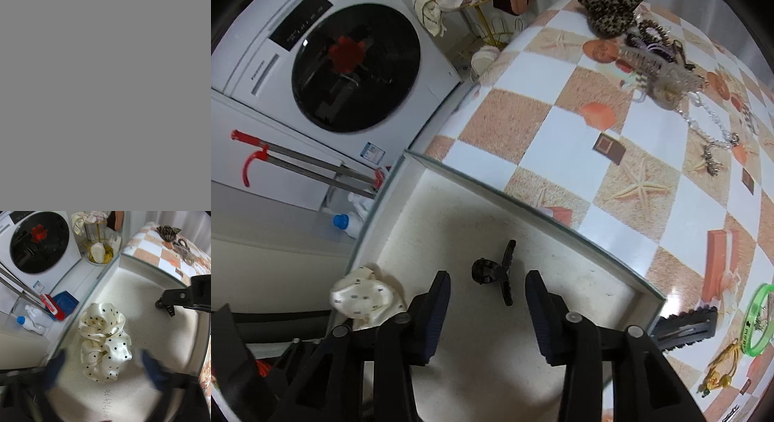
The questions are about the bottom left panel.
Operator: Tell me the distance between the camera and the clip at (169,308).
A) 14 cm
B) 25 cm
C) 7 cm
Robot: A)
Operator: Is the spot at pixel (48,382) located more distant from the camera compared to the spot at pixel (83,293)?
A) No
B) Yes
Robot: A)
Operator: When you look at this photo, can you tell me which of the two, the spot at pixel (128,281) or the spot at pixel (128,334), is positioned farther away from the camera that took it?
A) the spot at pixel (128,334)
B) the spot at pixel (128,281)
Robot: B)
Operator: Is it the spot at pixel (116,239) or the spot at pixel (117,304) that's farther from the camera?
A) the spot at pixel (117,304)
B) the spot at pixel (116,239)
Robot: B)
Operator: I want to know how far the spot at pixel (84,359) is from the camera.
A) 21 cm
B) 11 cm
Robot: B)
